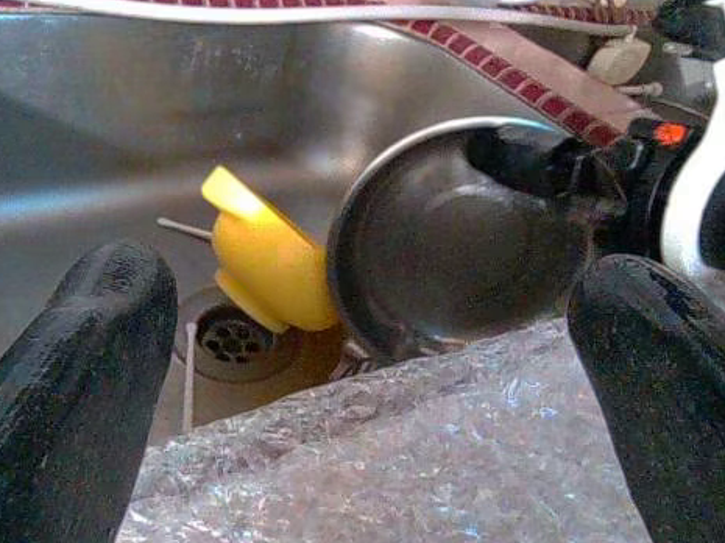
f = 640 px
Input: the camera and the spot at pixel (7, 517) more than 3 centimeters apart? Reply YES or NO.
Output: YES.
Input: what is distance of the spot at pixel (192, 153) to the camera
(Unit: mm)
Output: Depth: 462 millimeters.
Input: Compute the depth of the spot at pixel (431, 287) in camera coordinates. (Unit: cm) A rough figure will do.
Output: Maybe 36 centimeters.
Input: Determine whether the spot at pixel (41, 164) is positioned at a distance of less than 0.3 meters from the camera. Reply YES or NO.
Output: NO.
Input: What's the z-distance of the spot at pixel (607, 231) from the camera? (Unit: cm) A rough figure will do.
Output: The camera is 28 centimeters from the spot at pixel (607, 231).
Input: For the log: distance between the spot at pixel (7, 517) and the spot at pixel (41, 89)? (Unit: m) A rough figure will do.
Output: It comes to 0.38 meters.
